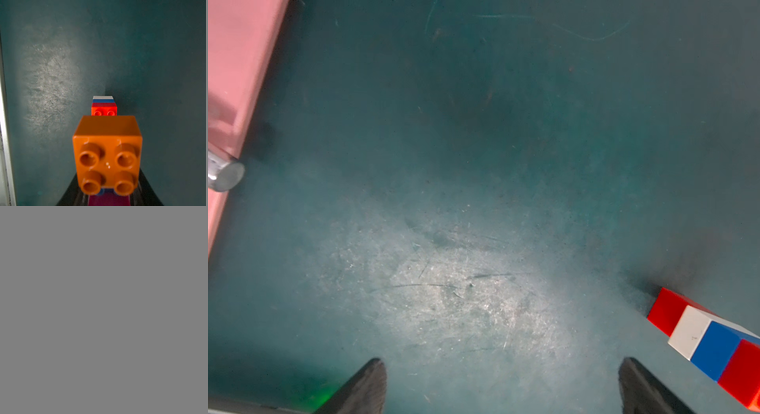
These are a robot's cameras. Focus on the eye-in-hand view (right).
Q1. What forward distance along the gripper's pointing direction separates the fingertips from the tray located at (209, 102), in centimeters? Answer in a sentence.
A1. Looking down the gripper's axis, the fingertips are behind the tray located at (209, 102) by 8.6 centimeters.

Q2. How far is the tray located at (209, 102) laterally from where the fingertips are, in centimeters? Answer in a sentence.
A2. In the left-right direction, the tray located at (209, 102) is displaced from the claw by 15.0 centimeters left.

